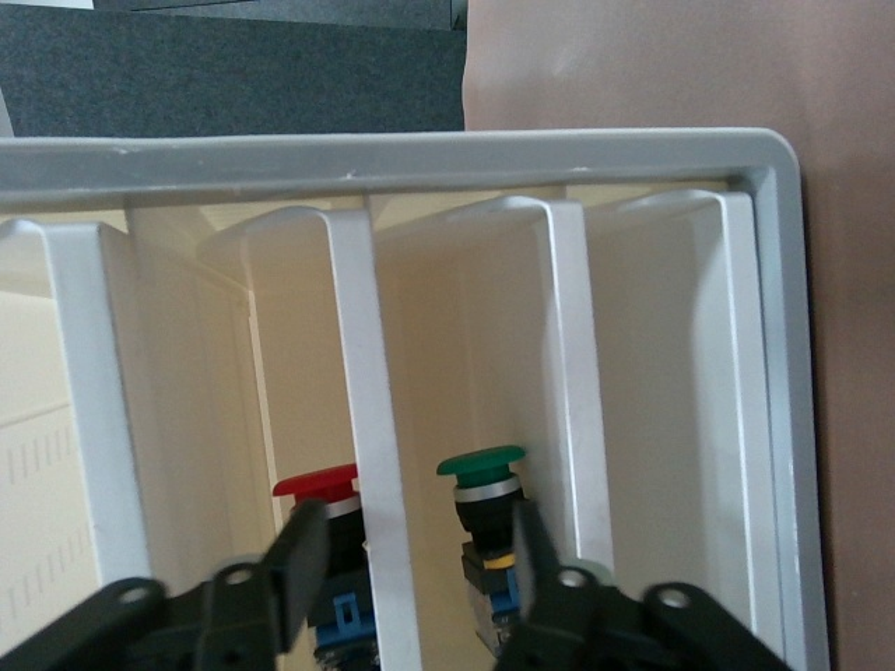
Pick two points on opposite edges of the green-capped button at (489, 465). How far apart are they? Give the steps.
Actual size ≈ 3.0 cm
Edge pixels: (453, 475), (522, 457)
Size in pixels = √((522 − 453)² + (475 − 457)²) = 71 px
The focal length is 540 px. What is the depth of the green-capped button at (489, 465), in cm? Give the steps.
Depth = focal length × actual size / size in pixels = 540 × 3.0 / 71 = 22.8 cm
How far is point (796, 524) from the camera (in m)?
0.190
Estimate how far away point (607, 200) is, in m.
0.194
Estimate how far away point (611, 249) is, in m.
0.238
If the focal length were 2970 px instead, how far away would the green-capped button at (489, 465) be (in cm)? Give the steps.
Depth = focal length × actual size / size in pixels = 2970 × 3.0 / 71 = 125.5 cm
